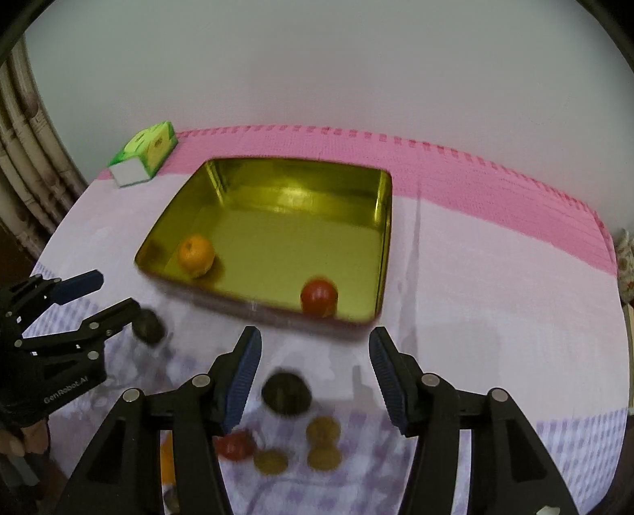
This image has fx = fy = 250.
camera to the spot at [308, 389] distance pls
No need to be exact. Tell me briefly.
It's 0.16 m away.
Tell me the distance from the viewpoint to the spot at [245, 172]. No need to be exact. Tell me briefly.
0.30 m from the camera.
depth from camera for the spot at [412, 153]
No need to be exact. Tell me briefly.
0.36 m, roughly.
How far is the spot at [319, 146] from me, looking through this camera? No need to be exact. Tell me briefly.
It's about 0.37 m away.
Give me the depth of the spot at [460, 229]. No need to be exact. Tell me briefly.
Close to 0.27 m.
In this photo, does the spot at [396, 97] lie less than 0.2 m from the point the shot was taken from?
no
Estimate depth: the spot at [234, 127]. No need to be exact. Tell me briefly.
Close to 0.44 m.
